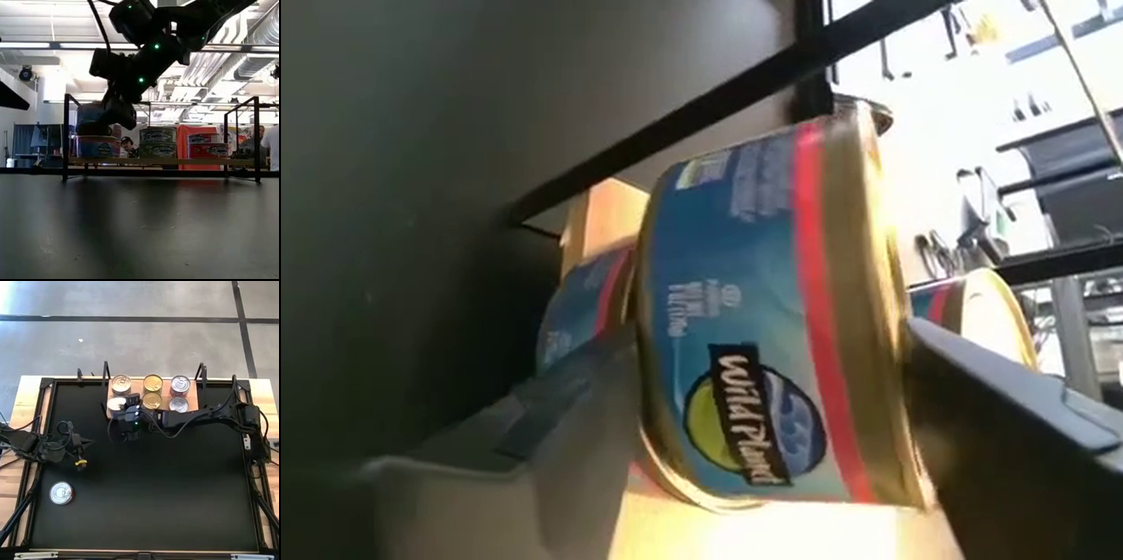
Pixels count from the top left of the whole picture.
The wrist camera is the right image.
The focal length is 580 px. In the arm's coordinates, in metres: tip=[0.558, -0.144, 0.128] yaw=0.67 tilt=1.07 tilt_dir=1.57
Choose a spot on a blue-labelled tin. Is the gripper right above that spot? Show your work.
Blue-labelled tin: at (766, 331)
Going straight down, the gripper lands at: (781, 342)
Error right in the picture ≈ -0.011 m
Error up in the picture ≈ -0.001 m
Picture right, in the arm's axes = (cos(yaw), sin(yaw)) = (cos(0.67), sin(0.67)) = (0.784, 0.621)
Picture up, in the arm's axes = (-sin(yaw), cos(yaw)) = (-0.621, 0.784)
Move = error right × picture right + error up × picture up = -0.011 × (0.784, 0.621) + (-0.001) × (-0.621, 0.784) = (-0.008, -0.008) m
New position = tip + move = (0.558, -0.144) + (-0.008, -0.008) = (0.550, -0.152) m
Length of the move = √((-0.008)² + (-0.008)²) = 0.011 m
Lined up (within 0.02 m)? 0.011 < 0.02, so yes
